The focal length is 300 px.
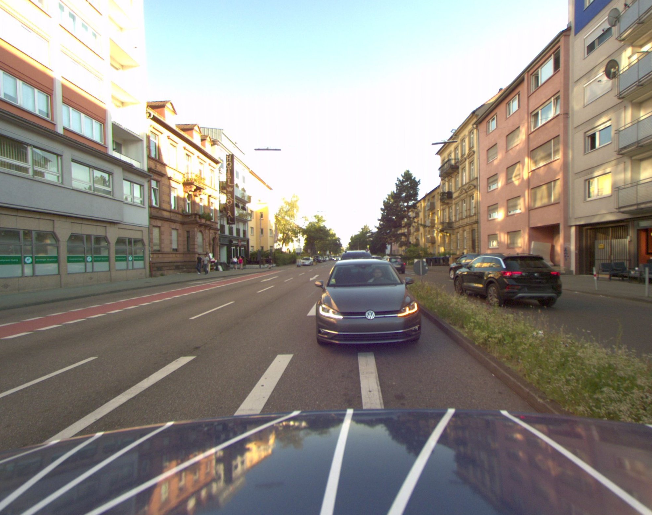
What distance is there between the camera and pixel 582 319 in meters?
7.11

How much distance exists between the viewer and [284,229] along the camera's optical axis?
5857cm

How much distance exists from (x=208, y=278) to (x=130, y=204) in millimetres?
7610

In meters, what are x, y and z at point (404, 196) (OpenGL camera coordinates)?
(12.55, 9.58, -46.25)

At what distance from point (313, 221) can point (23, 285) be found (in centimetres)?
4392

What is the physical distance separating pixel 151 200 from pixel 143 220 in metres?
2.16

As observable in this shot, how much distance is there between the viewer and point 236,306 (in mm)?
10909

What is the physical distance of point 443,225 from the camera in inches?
1582

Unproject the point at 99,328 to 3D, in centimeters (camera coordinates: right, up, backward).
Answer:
(-578, -184, -824)

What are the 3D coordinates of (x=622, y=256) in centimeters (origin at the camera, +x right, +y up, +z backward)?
(1620, 8, -1500)

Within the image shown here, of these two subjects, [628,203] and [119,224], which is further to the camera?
[119,224]

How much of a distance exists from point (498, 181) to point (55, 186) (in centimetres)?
3213

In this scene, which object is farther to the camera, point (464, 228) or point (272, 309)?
point (464, 228)

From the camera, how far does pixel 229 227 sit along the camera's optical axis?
4058 cm

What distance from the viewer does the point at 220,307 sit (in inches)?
422

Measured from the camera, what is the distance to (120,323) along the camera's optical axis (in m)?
8.76

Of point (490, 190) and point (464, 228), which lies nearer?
point (490, 190)

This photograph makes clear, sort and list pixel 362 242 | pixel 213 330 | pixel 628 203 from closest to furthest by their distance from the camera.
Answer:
pixel 213 330
pixel 628 203
pixel 362 242

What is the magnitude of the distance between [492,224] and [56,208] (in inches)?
1283

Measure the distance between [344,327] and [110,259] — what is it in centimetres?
2167

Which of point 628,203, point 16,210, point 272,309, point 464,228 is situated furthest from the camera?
point 464,228

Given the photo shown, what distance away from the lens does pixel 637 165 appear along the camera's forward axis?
44.7ft

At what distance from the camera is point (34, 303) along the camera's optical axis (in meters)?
13.1
